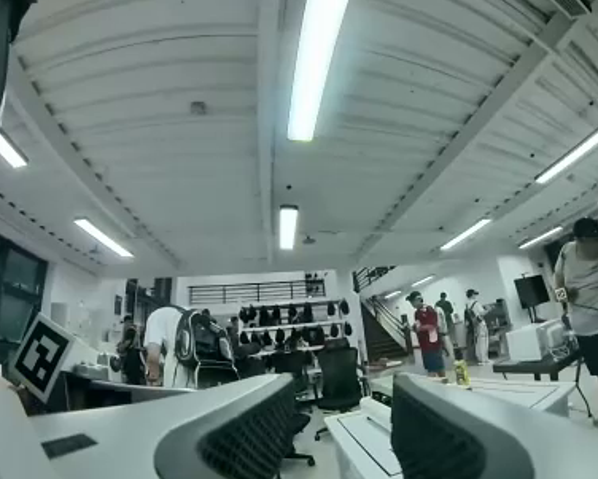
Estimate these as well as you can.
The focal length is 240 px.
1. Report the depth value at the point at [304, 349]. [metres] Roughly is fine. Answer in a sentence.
In this image, the depth of the point at [304, 349] is roughly 3.6 m.
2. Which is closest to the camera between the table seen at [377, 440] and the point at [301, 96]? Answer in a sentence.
Between the table seen at [377, 440] and the point at [301, 96], the one that comes first in depth is the table seen at [377, 440].
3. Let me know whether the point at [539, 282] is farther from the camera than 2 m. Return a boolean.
True
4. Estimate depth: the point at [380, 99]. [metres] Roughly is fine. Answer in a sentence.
Along the camera's viewing axis, the point at [380, 99] is 1.8 m out.
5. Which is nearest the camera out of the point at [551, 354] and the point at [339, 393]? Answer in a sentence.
Comparing how far the point at [551, 354] and the point at [339, 393] are from the camera, the nearer is the point at [551, 354].
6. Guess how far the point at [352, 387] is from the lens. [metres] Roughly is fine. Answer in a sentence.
The estimated depth of the point at [352, 387] from the camera is 2.5 m.
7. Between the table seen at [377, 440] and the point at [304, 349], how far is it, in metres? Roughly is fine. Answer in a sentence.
Measured in 3D, the distance from the point at [304, 349] to the table seen at [377, 440] is 3.3 m.
